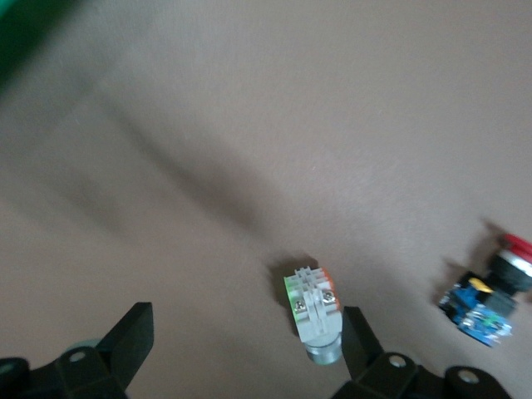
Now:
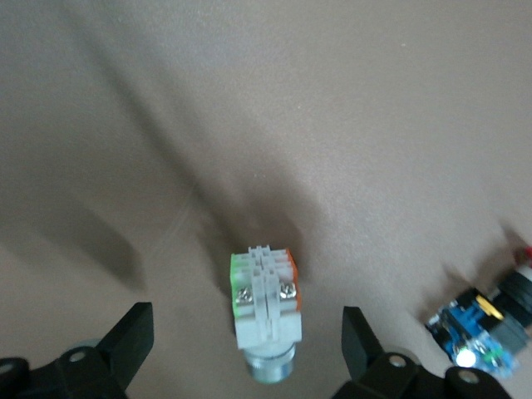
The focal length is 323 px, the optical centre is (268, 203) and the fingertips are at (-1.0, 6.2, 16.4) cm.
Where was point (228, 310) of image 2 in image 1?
[287, 317]
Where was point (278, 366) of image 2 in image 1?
[331, 351]
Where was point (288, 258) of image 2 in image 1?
[325, 274]
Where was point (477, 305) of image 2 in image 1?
[471, 285]
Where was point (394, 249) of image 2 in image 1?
[402, 252]
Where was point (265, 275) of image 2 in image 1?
[311, 289]
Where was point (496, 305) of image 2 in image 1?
[487, 282]
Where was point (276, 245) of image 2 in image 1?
[314, 265]
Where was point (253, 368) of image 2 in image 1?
[313, 355]
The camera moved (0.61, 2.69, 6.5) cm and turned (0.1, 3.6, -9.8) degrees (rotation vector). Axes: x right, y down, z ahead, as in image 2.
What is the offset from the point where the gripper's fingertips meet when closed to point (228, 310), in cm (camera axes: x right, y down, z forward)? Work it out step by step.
Match in image 1: (287, 317)
Lens distortion: small
With the camera's turn undone = (287, 317) rotated by (-0.1, -3.6, 9.8) degrees = (247, 317)
Shift in x = 247 − 228 = 19 px
Pixels from centre = 247 − 268 = -21 px
Depth = (focal length × move right − pixels from centre × move ahead) / shift = (323 × 0.61 − (-21) × 6.5) / 19 = (197.03 − (-136.5)) / 19 = 333.53 / 19 = 17.6 cm
Right of the camera = (x − centre x) × depth / focal length = (228 − 268) × 17.6 / 323 = -2.2 cm
Down from the camera = (y − centre y) × depth / focal length = (310 − 203) × 17.6 / 323 = 5.8 cm
Offset = (right, down, depth) − fingertips = (-2.2, 5.8, 17.6) − (-1.0, 6.2, 16.4) = (-1.2, -0.4, 1.2) cm
Between the fingers? maybe
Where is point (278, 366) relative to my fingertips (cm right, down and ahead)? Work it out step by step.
Match in image 1: (331, 351)
Lens distortion: small
With the camera's turn undone = (331, 351) rotated by (-0.1, -3.6, 9.8) degrees = (284, 357)
Shift in y = 357 − 366 = -9 px, too small to triangulate
Depth ≈ 15.7 cm
Right of the camera = (x − centre x) × depth / focal length = (278 − 268) × 15.7 / 323 = 0.5 cm
Down from the camera = (y − centre y) × depth / focal length = (366 − 203) × 15.7 / 323 = 7.9 cm
Offset = (right, down, depth) − fingertips = (0.5, 7.9, 15.7) − (-1.0, 6.2, 16.4) = (1.5, 1.7, -0.7) cm
Between the fingers? maybe
